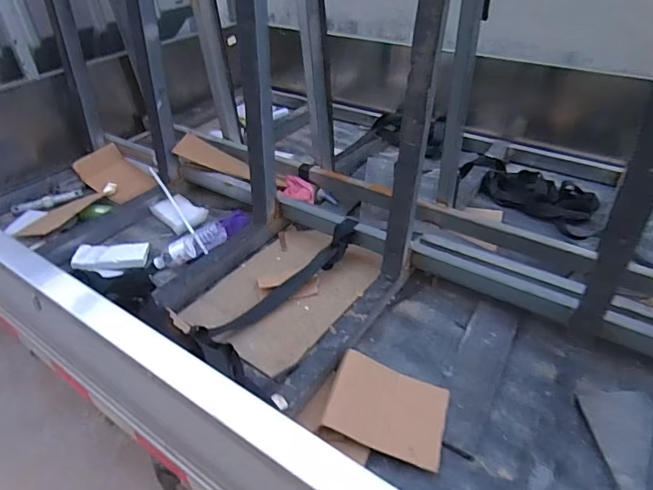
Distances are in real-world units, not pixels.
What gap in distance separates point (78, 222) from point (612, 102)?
6.656 feet

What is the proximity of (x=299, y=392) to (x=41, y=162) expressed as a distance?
4.414ft

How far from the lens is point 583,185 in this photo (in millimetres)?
1452

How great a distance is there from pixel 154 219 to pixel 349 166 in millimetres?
668

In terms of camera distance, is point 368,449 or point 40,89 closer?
point 368,449

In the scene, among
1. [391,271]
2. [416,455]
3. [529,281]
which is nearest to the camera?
[416,455]

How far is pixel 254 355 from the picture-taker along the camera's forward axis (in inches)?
39.46

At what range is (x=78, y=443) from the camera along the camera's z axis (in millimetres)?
1586

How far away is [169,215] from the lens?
140.0 cm

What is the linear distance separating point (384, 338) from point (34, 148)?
54.57 inches

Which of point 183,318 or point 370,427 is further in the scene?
point 183,318

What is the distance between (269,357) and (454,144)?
0.683 meters

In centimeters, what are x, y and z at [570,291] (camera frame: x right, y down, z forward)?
(48.8, 9.3, 90.2)

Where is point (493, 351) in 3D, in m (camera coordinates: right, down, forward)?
(0.366, 0.233, 0.989)

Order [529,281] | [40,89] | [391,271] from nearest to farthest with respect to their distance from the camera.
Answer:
[529,281] → [391,271] → [40,89]

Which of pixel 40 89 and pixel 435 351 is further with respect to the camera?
pixel 40 89

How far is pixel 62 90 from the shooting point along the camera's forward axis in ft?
5.149

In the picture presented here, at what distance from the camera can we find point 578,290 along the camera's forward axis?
35.10 inches

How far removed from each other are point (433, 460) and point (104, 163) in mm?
1402

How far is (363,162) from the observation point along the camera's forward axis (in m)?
1.595

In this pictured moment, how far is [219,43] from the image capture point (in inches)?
54.42

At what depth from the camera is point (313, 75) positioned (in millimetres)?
1246

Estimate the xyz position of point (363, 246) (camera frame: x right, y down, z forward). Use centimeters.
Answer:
(10.5, 0.4, 126.7)
